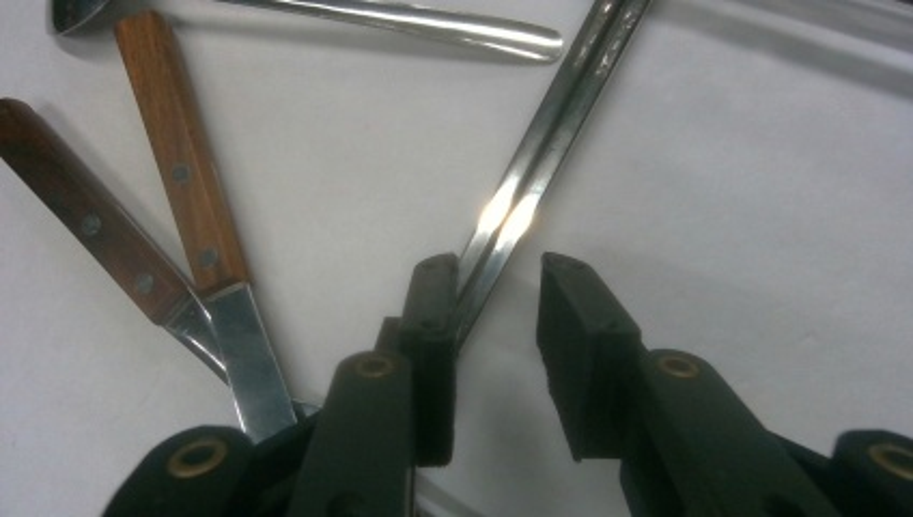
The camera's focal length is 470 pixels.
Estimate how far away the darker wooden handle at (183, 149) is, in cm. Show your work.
Actual size ≈ 1.6 cm
Edges: (157, 158), (208, 142)
Apparent size = √((208 − 157)² + (158 − 142)²) = 53 px
Depth = focal length × actual size / apparent size = 470 × 1.6 / 53 = 14.2 cm
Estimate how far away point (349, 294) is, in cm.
13.1
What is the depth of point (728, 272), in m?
0.116
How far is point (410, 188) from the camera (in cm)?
13.4
